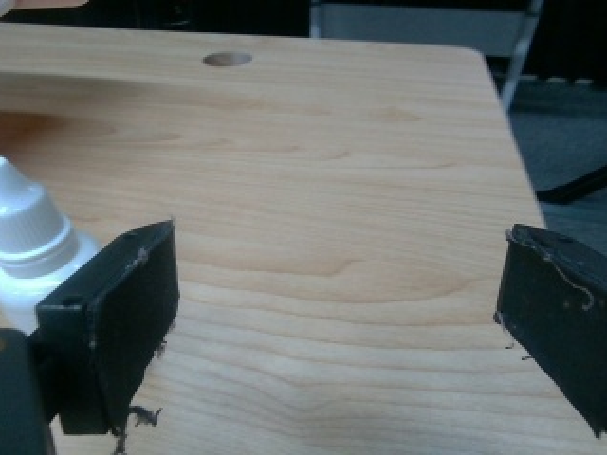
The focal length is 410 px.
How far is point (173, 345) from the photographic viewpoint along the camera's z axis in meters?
0.155

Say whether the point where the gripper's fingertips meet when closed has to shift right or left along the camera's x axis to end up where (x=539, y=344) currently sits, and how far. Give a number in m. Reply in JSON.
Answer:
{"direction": "right", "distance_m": 0.040}

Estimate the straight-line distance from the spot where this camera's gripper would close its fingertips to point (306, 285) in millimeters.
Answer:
70

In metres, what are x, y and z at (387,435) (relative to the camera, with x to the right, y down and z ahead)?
(0.027, 0.066, 0.130)

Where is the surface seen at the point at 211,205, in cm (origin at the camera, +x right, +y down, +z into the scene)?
(-5.0, -1.2, 22.4)

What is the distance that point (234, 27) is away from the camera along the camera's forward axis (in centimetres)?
166.1

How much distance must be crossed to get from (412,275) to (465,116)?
180 mm

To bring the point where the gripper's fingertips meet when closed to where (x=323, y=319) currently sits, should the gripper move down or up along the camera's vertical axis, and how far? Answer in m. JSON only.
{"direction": "down", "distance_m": 0.030}

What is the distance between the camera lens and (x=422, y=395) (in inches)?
5.54

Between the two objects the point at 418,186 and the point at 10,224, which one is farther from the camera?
the point at 418,186

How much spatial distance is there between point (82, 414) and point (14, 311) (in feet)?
0.209

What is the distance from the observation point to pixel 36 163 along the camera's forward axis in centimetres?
25.8

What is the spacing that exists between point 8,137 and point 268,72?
0.709ft

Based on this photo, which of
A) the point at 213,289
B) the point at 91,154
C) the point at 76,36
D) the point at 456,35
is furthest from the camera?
the point at 456,35

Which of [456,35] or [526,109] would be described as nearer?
[456,35]

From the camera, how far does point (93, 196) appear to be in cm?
23.0

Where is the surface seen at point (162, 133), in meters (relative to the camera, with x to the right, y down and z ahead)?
(-0.100, -0.066, 0.288)

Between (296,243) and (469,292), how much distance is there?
8.0 cm

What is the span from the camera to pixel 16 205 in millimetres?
100

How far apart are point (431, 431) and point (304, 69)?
13.41 inches

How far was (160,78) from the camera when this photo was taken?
0.374 meters

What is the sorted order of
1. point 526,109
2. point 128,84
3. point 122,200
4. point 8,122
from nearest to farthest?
point 122,200, point 8,122, point 128,84, point 526,109

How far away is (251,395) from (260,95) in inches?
10.36

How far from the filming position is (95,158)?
0.262 metres

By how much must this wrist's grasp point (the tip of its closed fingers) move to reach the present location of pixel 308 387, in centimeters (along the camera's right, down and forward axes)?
(-0.5, 4.9, 3.0)

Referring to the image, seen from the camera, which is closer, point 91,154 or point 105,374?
point 105,374

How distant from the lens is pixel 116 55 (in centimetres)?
42.5
